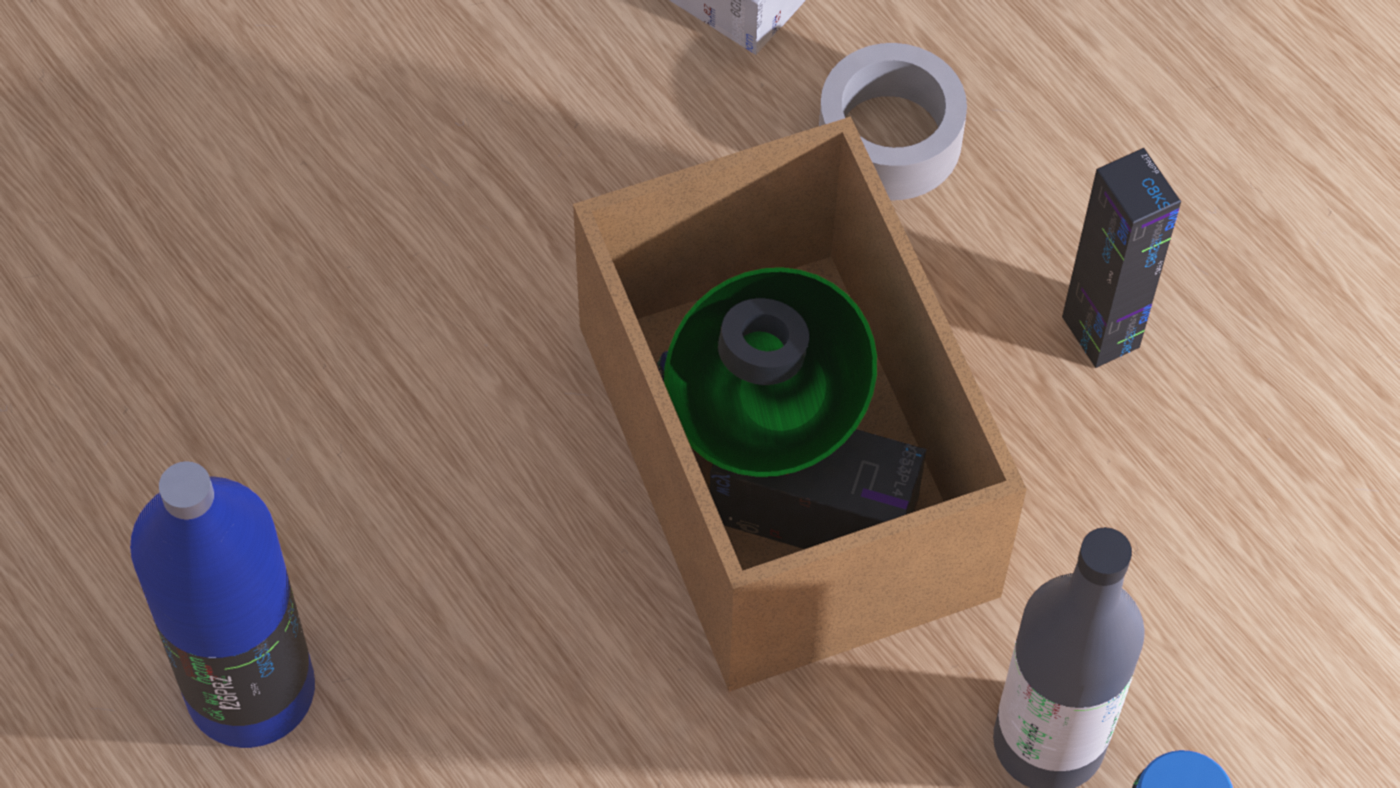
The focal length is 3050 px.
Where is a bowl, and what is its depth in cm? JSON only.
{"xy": [782, 410], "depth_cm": 205.2}
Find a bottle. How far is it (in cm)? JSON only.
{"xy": [223, 607], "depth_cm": 183.6}
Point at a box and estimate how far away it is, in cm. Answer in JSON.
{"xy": [1120, 256], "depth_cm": 204.1}
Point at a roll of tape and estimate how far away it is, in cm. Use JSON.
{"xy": [914, 85], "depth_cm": 226.0}
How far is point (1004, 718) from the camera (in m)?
1.985
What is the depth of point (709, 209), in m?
2.089
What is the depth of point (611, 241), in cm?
207.8
